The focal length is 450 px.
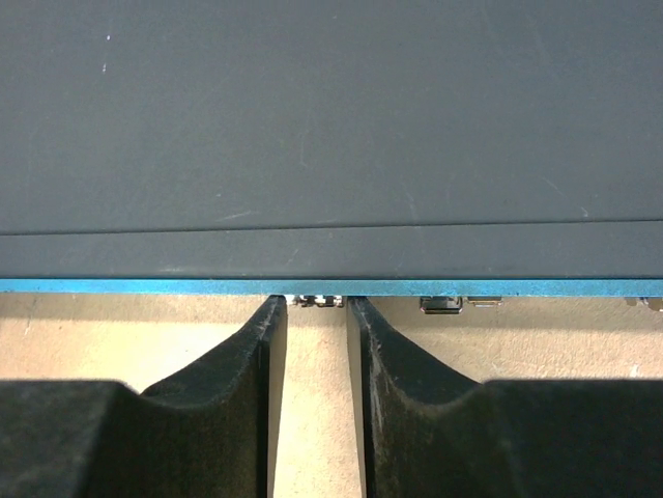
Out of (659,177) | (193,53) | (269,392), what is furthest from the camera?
(193,53)

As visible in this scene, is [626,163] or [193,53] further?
[193,53]

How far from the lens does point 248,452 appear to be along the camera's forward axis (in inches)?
2.90

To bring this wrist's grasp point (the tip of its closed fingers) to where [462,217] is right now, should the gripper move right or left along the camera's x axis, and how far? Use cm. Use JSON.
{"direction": "right", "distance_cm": 4.4}

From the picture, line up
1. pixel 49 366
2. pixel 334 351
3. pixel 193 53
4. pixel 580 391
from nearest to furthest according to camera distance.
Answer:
pixel 580 391
pixel 193 53
pixel 334 351
pixel 49 366

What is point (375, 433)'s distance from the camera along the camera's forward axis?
3.16 inches

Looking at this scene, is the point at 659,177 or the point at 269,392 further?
the point at 659,177

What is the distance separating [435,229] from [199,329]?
112 mm

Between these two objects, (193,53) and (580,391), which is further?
(193,53)

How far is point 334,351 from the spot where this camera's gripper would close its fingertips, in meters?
0.036

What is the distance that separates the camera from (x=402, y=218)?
13.6cm

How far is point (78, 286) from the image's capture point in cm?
15.3

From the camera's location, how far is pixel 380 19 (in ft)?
0.455

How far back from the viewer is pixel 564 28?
130mm

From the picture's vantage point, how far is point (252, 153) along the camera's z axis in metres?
0.144

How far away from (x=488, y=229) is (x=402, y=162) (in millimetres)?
32

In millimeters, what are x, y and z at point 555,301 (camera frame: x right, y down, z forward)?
(84, 20, 169)

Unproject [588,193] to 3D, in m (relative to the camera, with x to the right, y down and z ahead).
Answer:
(0.072, -0.016, 0.127)

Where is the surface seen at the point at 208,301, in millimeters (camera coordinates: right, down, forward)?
(-52, 22, 190)

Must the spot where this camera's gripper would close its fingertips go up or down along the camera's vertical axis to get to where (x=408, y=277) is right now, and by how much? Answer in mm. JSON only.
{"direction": "up", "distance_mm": 20}

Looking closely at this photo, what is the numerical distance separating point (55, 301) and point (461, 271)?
0.180 meters

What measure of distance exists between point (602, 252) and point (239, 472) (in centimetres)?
11.2

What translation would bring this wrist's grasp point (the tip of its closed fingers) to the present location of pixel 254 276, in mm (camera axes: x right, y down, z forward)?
(-19, -20, -5)

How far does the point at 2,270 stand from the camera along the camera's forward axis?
157 millimetres

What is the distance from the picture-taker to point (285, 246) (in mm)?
141

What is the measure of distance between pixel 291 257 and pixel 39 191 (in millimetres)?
95

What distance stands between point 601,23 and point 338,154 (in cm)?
8.3
